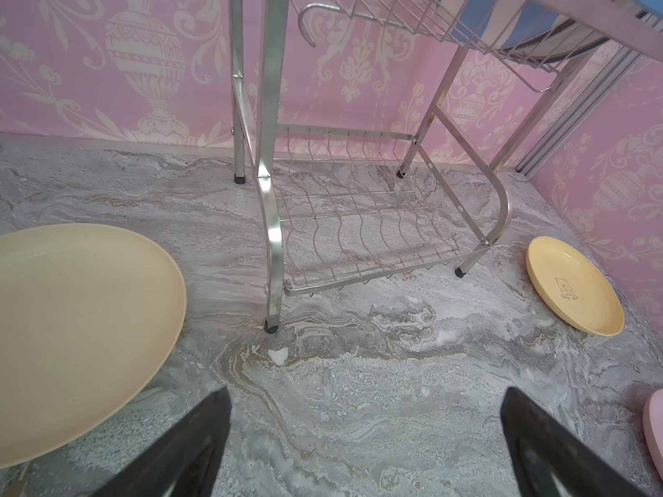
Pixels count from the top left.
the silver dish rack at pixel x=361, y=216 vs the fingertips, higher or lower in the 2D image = higher
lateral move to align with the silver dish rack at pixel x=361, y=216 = 1 millimeter to the left
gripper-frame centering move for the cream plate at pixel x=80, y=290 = 277 millimeters to the left, 74 millimeters down
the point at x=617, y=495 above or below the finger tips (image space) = below
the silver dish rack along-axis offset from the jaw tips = 384 millimeters
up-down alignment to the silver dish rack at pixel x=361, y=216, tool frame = 87 millimeters down
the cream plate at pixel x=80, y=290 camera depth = 273 millimeters
